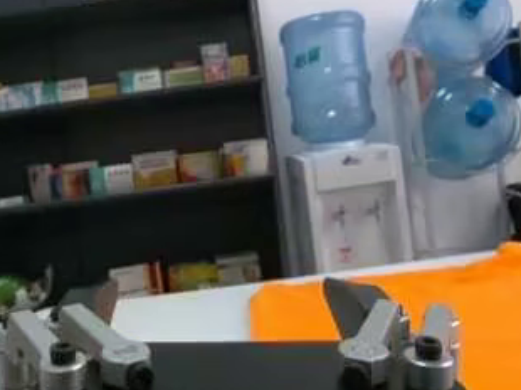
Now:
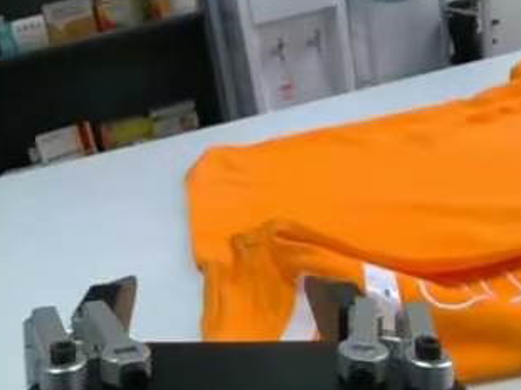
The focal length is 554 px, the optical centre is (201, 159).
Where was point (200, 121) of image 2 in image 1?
[262, 274]
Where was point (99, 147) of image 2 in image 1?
[166, 287]
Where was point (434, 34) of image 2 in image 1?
[494, 214]
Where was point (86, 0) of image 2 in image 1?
[170, 155]
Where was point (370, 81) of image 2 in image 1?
[428, 252]
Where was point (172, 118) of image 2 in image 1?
[235, 267]
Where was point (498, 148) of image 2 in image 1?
[491, 324]
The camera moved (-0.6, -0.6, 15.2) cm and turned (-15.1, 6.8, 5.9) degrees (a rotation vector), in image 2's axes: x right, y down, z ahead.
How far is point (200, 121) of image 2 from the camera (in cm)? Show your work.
Same point in image 1: (262, 274)
Lens distortion: small
With the camera's turn undone = (262, 274) rotated by (15.1, -6.8, -5.9) degrees = (199, 123)
Shift in y = 123 - 121 = 2 px, too small to triangulate
Estimated depth ≈ 186.3 cm
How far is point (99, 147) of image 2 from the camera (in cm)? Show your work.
Same point in image 1: (166, 287)
Lens distortion: small
With the camera's turn undone = (166, 287) rotated by (15.1, -6.8, -5.9) degrees = (106, 146)
Shift in x = 106 - 99 = 7 px, too small to triangulate
Estimated depth ≈ 183.6 cm
